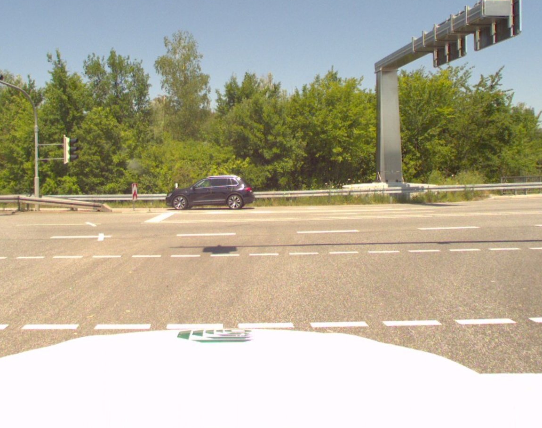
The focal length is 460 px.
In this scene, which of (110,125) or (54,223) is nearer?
(54,223)

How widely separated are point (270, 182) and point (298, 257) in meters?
19.9

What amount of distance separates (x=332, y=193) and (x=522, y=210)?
9190 mm

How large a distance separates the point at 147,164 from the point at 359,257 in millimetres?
21770

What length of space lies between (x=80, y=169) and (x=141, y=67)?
10509 mm

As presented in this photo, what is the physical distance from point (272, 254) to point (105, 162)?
77.0 ft

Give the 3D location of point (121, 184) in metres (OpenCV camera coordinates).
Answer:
(-9.33, -1.77, 27.34)

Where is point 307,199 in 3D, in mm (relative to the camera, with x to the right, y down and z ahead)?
(1884, -840, 25450)

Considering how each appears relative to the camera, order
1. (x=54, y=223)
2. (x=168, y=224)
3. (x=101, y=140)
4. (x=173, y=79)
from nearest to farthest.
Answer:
(x=168, y=224) < (x=54, y=223) < (x=101, y=140) < (x=173, y=79)

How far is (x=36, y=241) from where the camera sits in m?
9.87

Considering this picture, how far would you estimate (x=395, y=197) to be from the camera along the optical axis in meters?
26.7

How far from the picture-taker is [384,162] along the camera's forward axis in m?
27.3

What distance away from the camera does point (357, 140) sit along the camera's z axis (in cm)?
2837

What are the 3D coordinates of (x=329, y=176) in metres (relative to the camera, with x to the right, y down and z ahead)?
(3.53, -2.43, 29.40)

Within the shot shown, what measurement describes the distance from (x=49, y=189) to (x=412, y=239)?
82.3 ft

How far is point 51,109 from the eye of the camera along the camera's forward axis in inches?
1150

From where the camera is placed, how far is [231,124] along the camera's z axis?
28.0 meters

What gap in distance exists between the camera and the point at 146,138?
30.8 meters

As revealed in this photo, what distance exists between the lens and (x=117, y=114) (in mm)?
32723

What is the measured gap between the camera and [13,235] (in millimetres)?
11011

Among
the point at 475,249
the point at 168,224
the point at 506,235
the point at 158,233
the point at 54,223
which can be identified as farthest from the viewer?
the point at 54,223

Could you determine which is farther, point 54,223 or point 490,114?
point 490,114
